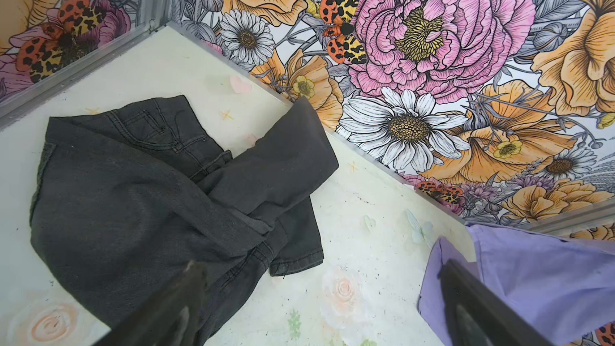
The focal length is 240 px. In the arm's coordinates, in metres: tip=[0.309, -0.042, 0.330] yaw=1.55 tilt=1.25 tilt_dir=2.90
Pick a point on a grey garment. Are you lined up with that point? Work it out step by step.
Grey garment: at (148, 200)
Going straight down, the gripper lands at: (176, 339)
Offset right in the picture ≈ -0.084 m
Offset up in the picture ≈ 0.115 m
Picture right, in the arm's axes = (cos(yaw), sin(yaw)) = (cos(1.55), sin(1.55)) = (0.021, 1.000)
Picture up, in the arm's axes = (-sin(yaw), cos(yaw)) = (-1.000, 0.021)
Move = offset right · picture right + offset up · picture up = -0.084 · (0.021, 1.000) + 0.115 · (-1.000, 0.021) = (-0.117, -0.082) m
New position = tip + move = (0.309, -0.042) + (-0.117, -0.082) = (0.192, -0.124) m
Distance to move = √((-0.117)² + (-0.082)²) = 0.143 m
Lined up (within 0.02 m)? 0.143 ≥ 0.02, so no
